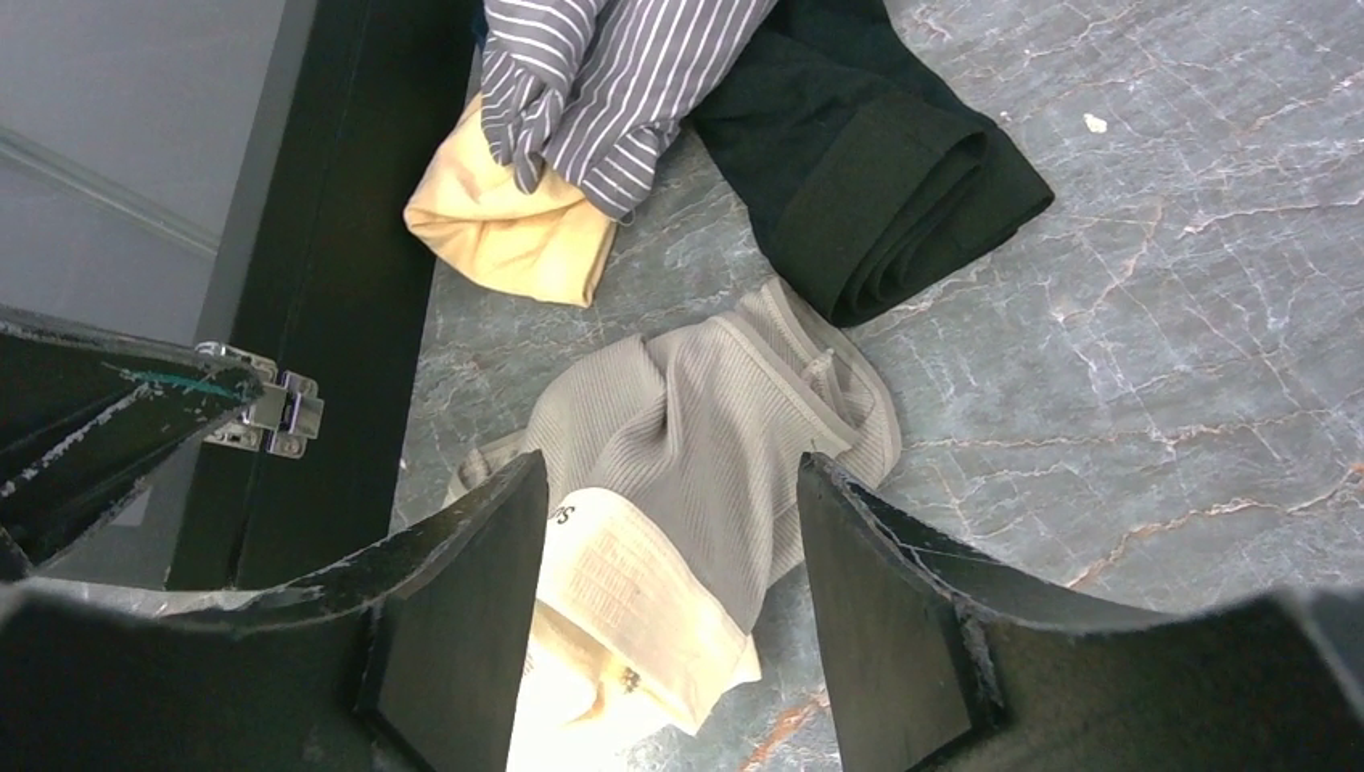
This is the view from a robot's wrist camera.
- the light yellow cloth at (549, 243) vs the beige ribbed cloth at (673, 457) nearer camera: The beige ribbed cloth.
